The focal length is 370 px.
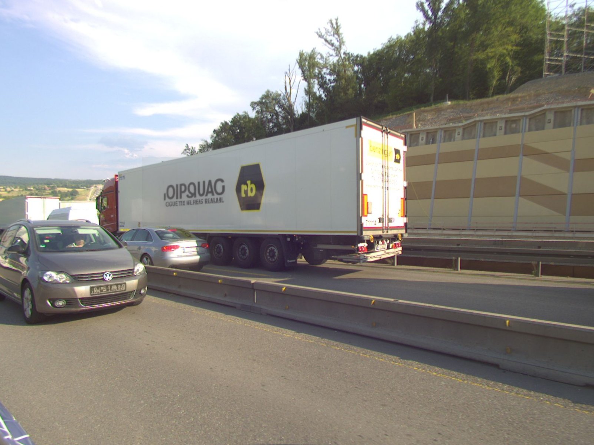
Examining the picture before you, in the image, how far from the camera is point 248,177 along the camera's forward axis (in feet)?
38.2

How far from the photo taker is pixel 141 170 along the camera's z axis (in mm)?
16186

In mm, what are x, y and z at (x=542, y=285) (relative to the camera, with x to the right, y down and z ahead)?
(5450, 1373, 8437)

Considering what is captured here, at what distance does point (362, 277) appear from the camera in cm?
964

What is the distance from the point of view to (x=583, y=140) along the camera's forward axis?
137ft

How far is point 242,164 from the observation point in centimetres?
1186

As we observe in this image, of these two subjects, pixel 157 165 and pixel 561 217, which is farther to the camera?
pixel 561 217

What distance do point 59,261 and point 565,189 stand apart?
49629 millimetres

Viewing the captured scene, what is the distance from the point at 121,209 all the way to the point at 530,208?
44.3 m

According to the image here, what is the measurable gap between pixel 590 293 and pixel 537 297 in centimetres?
132

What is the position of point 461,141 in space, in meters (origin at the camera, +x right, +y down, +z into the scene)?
(21.76, -10.48, 49.83)

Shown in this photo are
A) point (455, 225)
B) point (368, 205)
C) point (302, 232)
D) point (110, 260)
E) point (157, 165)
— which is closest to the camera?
point (110, 260)

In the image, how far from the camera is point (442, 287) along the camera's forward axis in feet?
27.0

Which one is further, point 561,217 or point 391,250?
point 561,217

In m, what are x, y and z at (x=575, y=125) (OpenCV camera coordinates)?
(31.20, -10.60, 42.63)

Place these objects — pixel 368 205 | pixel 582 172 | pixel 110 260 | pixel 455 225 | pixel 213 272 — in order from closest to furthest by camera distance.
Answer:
pixel 110 260
pixel 368 205
pixel 213 272
pixel 582 172
pixel 455 225

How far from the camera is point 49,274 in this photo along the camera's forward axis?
592 cm

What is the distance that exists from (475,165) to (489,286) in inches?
1767

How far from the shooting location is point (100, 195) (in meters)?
19.3

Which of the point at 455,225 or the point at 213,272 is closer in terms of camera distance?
the point at 213,272

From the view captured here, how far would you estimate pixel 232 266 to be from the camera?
1295 centimetres

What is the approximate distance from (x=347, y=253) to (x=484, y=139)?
4435 centimetres

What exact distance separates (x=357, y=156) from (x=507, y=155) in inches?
1760
